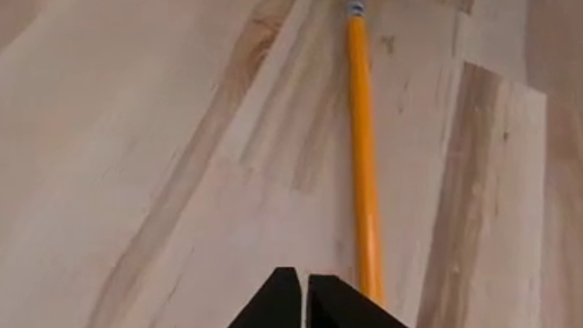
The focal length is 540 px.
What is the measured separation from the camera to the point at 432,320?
0.181 meters

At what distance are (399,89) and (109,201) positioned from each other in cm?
14.0

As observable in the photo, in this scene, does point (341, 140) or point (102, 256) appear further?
point (341, 140)

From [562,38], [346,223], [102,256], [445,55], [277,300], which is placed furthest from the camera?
[562,38]

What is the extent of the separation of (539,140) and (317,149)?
109mm

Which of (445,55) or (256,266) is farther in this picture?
(445,55)

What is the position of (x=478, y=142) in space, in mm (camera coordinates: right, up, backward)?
(82, 9, -241)

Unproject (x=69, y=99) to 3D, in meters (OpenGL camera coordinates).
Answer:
(-0.085, 0.025, -0.201)

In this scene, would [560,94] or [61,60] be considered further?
[560,94]

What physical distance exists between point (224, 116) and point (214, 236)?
0.056 meters

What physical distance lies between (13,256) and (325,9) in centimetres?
18.8

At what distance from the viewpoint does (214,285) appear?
17.0 cm

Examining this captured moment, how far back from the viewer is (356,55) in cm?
25.2

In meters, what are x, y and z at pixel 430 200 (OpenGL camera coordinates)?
(0.055, -0.015, -0.214)

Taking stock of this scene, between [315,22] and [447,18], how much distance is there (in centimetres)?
7.7

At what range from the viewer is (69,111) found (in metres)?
0.198

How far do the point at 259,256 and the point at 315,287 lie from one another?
0.088 metres

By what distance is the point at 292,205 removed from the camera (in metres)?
0.196

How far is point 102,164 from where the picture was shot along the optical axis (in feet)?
0.613

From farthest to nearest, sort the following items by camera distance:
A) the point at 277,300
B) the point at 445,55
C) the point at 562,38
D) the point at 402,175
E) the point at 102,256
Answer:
the point at 562,38, the point at 445,55, the point at 402,175, the point at 102,256, the point at 277,300

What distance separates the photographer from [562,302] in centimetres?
20.0

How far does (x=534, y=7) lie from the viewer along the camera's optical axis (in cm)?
32.3

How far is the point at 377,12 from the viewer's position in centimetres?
28.3
